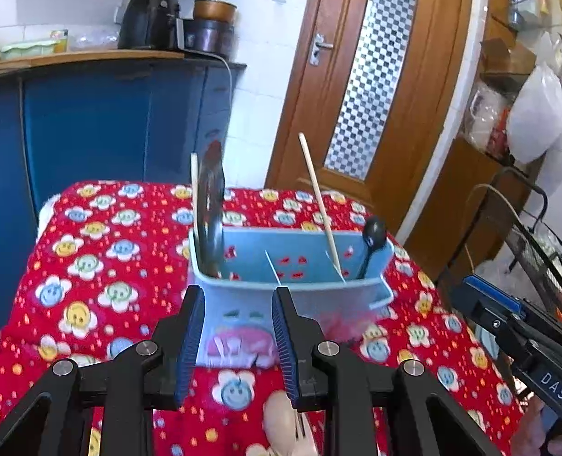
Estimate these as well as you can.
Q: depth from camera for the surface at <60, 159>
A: 20.7 inches
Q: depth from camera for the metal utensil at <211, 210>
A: 7.8 inches
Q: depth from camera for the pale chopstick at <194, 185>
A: 7.5 inches
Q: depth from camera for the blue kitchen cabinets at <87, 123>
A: 22.3 inches
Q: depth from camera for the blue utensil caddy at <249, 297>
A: 7.1 inches
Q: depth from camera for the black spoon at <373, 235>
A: 10.7 inches
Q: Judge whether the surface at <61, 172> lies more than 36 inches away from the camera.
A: No
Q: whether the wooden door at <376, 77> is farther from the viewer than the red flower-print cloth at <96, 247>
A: Yes
